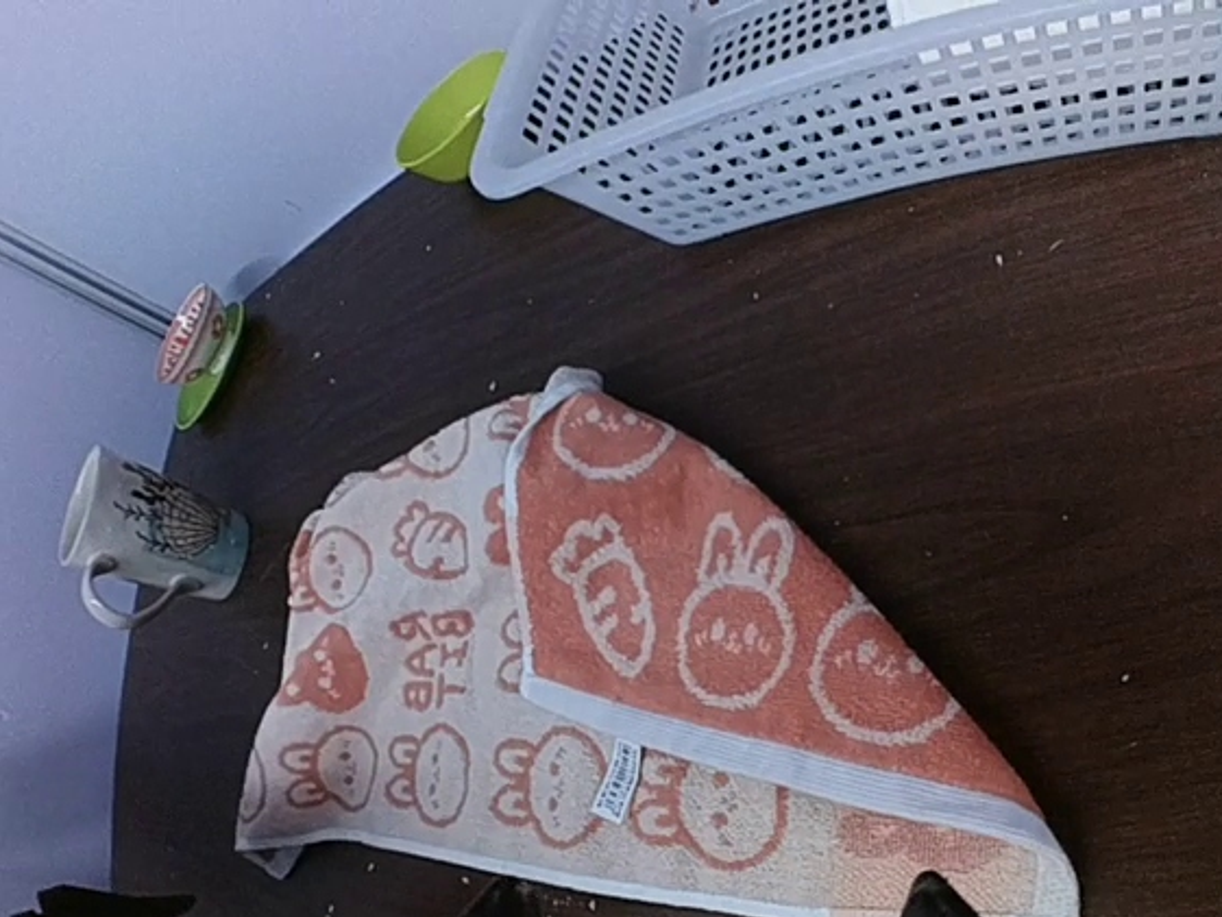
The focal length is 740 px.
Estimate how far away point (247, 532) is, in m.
0.506
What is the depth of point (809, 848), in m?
0.226
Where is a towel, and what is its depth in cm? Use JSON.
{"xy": [578, 669], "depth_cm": 28.9}
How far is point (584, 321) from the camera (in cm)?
36.6
